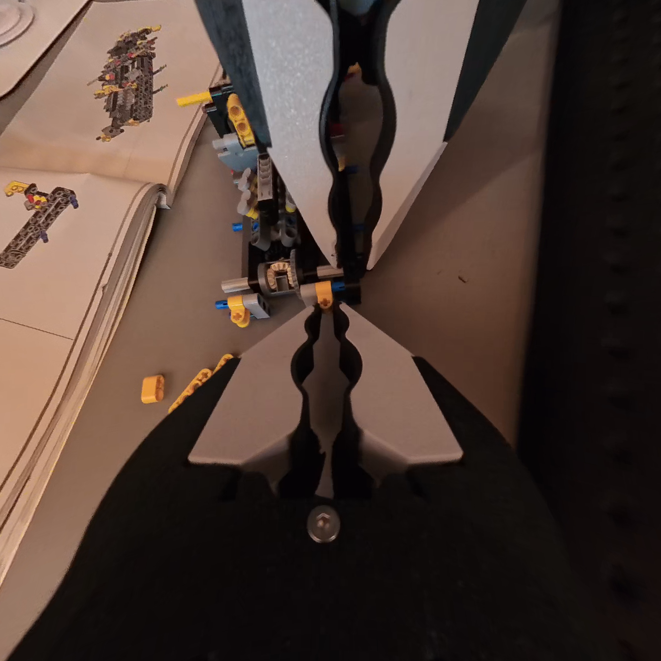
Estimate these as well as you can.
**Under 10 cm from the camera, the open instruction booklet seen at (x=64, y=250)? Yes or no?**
no

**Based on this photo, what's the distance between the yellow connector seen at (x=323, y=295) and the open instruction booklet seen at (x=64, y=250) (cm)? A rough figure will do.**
19

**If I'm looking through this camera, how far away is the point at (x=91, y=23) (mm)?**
299

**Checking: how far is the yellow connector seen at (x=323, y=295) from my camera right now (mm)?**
144

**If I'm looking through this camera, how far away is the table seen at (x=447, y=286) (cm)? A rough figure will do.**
16

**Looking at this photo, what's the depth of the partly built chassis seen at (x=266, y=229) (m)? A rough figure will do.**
0.15

